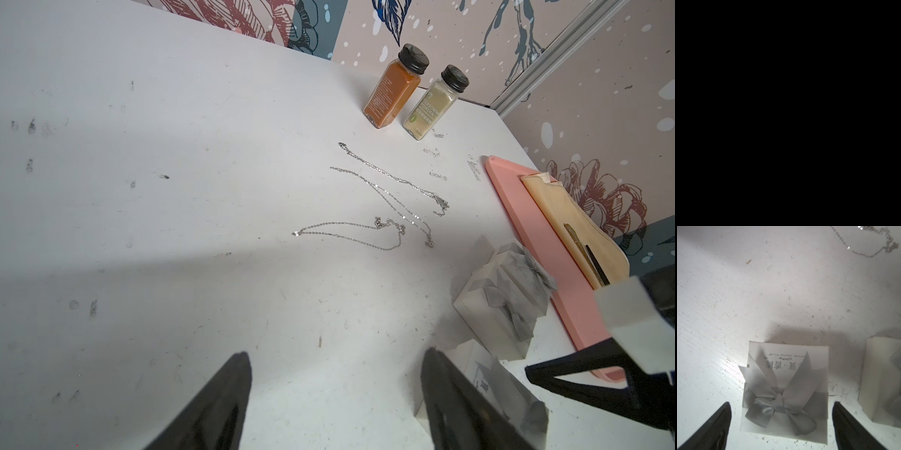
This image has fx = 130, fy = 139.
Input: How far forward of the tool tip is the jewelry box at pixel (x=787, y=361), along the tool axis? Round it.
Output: ~3 cm
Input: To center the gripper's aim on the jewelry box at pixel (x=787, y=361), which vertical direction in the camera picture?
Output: up
